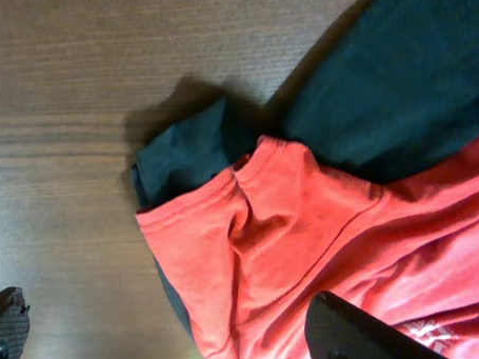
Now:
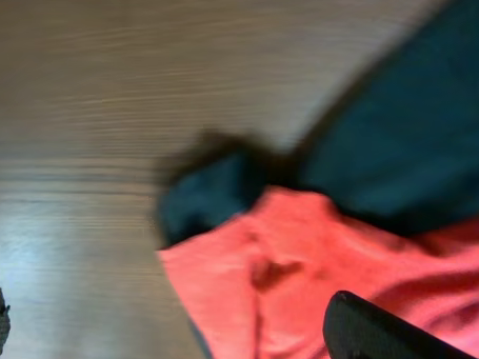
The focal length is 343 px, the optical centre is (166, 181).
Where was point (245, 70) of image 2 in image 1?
[228, 7]
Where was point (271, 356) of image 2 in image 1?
[249, 312]
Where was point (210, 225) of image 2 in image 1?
[191, 184]
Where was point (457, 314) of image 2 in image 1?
[420, 254]
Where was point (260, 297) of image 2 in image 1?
[240, 255]
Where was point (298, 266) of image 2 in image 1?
[278, 221]
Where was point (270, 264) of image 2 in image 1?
[250, 220]
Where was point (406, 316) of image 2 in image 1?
[376, 263]
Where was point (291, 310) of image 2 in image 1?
[271, 265]
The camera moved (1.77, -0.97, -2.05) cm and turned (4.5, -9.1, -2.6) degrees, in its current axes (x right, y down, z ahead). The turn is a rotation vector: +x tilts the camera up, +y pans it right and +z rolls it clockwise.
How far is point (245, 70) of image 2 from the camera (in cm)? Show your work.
Match in image 1: (228, 7)
Lens distortion: small
Corrected for the turn = (228, 7) rotated by (-4.5, 9.1, 2.6) degrees = (290, 37)
Shift in x = 290 - 245 = 45 px
Pixels from centre = 290 - 166 = 124 px
Depth = (focal length * move right - pixels from centre * move ahead) / shift = (343 * 1.77 - 124 * (-2.05)) / 45 = (607.11 - (-254.2)) / 45 = 861.31 / 45 = 19.1 cm
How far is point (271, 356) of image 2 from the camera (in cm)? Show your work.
Match in image 1: (249, 312)
Lens distortion: small
Corrected for the turn = (249, 312) rotated by (-4.5, 9.1, 2.6) degrees = (306, 357)
Shift in x = 306 - 271 = 35 px
Pixels from centre = 306 - 166 = 140 px
Depth = (focal length * move right - pixels from centre * move ahead) / shift = (343 * 1.77 - 140 * (-2.05)) / 35 = (607.11 - (-287)) / 35 = 894.11 / 35 = 25.5 cm
